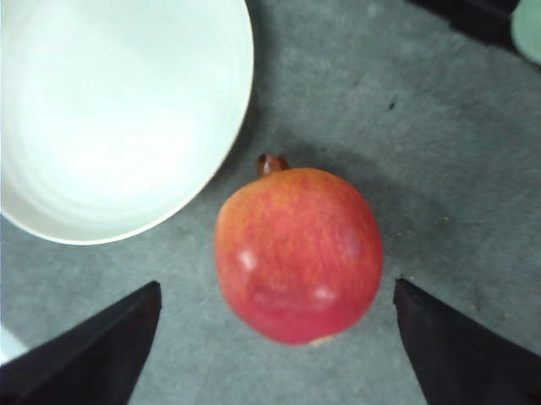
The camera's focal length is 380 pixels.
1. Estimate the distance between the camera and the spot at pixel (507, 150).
roughly 0.196 m
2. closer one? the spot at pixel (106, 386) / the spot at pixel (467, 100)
the spot at pixel (106, 386)
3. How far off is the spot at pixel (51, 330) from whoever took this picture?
roughly 0.251 m
